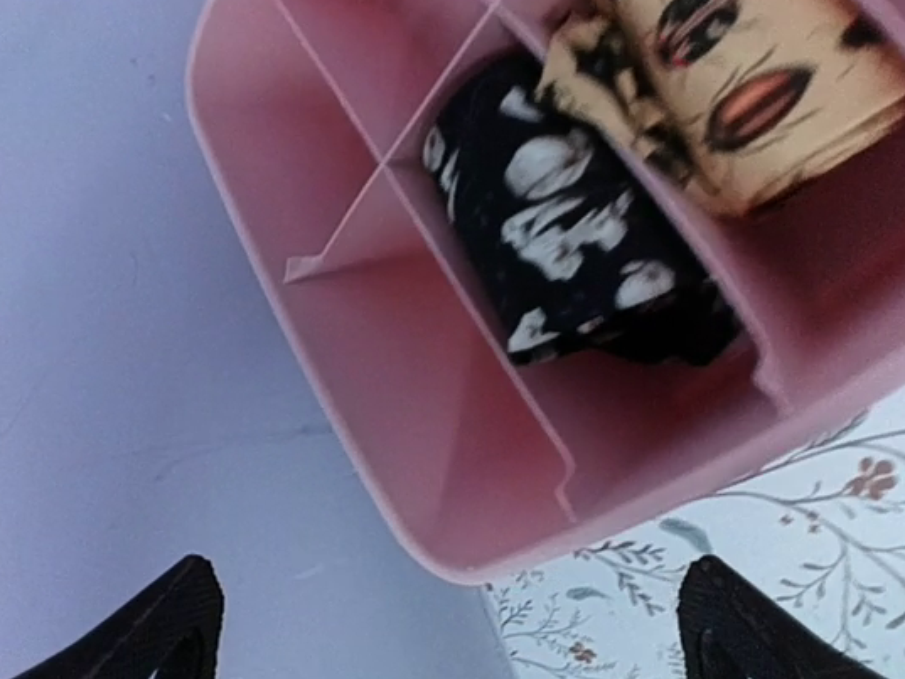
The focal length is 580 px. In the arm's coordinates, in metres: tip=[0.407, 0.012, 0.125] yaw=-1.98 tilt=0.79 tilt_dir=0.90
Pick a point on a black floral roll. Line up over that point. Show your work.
Black floral roll: pixel (624, 256)
Where the gripper would land: (597, 484)
Gap right in the image ≈ 0.001 m
Gap up in the image ≈ 0.054 m
Image right, in the arm's axes = (cos(yaw), sin(yaw)) = (cos(-1.98), sin(-1.98)) = (-0.398, -0.917)
Image up, in the arm's axes = (-sin(yaw), cos(yaw)) = (0.917, -0.398)
Move = gap right * image right + gap up * image up = 0.001 * (-0.398, -0.917) + 0.054 * (0.917, -0.398) = (0.049, -0.022) m
Target = tip + move = (0.407, 0.012) + (0.049, -0.022) = (0.456, -0.010) m
Length of the move = sqrt(0.049^2 + (-0.022)^2) = 0.054 m
Lined up to begin with (within 0.02 m)? 0.054 >= 0.02, so no
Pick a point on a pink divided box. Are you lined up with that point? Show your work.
Pink divided box: pixel (484, 470)
Where the gripper would land: (597, 484)
Gap right in the image ≈ -0.050 m
Gap up in the image ≈ -0.024 m (as if seen from straight overhead; perspective puts the point's pixel above the landing spot)
Image right, in the arm's axes = (cos(yaw), sin(yaw)) = (cos(-1.98), sin(-1.98)) = (-0.398, -0.917)
Image up, in the arm's axes = (-sin(yaw), cos(yaw)) = (0.917, -0.398)
Move = gap right * image right + gap up * image up = -0.050 * (-0.398, -0.917) + (-0.024) * (0.917, -0.398) = (-0.002, 0.055) m
Target = tip + move = (0.407, 0.012) + (-0.002, 0.055) = (0.405, 0.067) m
Length of the move = sqrt((-0.002)^2 + 0.055^2) = 0.055 m
Lined up (within 0.02 m)? 0.055 >= 0.02, so no
